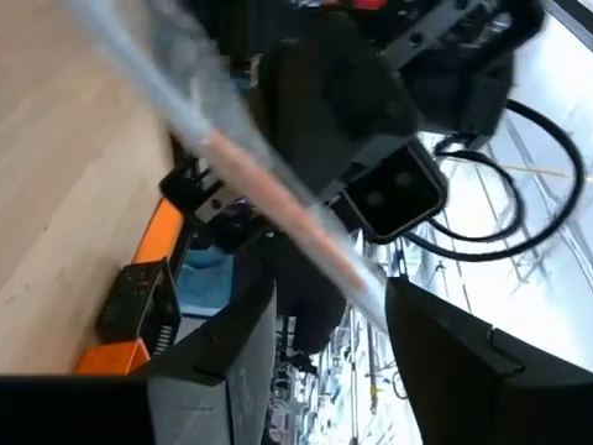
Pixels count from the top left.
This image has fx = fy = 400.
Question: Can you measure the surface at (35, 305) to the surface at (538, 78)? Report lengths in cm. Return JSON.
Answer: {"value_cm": 410.9}

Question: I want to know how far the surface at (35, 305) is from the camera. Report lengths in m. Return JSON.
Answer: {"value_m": 0.325}

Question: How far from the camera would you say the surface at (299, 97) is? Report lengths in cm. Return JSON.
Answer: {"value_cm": 14.5}

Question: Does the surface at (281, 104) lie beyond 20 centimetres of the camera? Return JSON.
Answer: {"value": false}

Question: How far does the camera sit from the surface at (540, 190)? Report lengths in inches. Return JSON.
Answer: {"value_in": 133.7}

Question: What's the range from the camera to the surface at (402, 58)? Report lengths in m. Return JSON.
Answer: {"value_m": 0.163}

